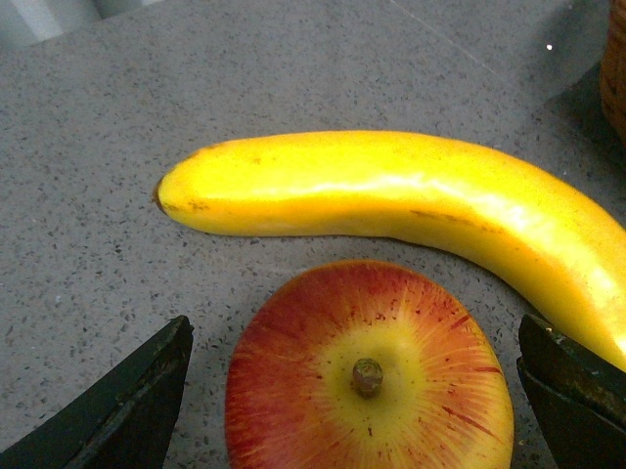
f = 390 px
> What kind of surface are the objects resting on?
A grey speckled countertop
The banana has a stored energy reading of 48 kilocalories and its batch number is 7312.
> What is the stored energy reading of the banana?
The banana's stored energy reading is 48 kilocalories.
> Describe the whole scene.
A red and yellow apple and a curved yellow banana lie on a grey speckled surface. Two dark gripper fingers reach in from the bottom of the view, on either side of the apple. Part of a brown object shows at the top right edge.
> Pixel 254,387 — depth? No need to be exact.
Pixel 254,387 sits about 0.08 m away.
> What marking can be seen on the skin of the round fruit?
It has red streaks radiating outward from a yellow area around the stem.
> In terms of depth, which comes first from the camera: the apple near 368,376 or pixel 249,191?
Going with the apple near 368,376.
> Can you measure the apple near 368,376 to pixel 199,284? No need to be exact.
Roughly 0.10 m in a straight line.
